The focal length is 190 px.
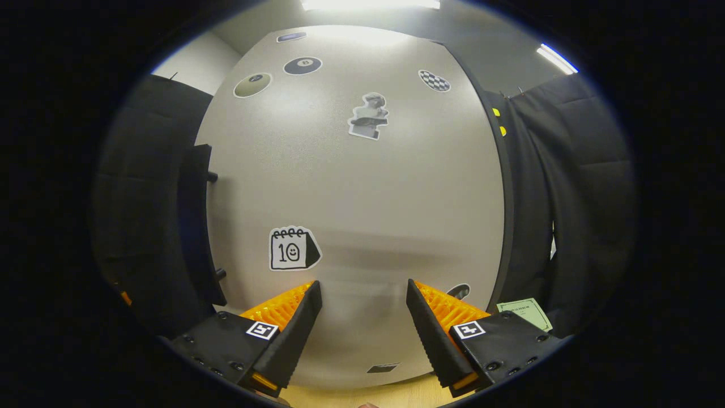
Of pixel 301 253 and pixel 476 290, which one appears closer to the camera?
pixel 301 253

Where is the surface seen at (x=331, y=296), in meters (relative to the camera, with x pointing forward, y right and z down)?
(0.137, -0.028, 0.087)

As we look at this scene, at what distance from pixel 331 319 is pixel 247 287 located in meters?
0.08

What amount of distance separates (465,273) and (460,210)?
84 millimetres

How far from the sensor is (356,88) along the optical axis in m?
0.15

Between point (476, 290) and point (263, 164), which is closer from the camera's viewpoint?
point (263, 164)

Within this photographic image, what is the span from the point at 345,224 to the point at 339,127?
97 millimetres

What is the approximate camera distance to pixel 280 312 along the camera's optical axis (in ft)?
0.29

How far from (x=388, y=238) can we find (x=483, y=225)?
0.414ft

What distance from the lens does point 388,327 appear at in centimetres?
14.8

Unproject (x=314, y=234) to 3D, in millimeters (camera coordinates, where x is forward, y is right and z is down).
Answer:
(137, -39, 23)

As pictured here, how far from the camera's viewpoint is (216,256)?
0.376 ft

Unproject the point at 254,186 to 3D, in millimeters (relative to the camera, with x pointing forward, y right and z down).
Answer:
(126, -89, -20)

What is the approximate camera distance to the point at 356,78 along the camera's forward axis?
153mm

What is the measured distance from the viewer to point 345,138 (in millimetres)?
146

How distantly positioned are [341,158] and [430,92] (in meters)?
0.17

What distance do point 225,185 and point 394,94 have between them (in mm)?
199

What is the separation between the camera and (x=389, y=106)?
0.16 metres

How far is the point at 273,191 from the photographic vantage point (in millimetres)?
130

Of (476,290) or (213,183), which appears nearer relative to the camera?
(213,183)

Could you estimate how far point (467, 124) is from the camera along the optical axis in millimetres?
187
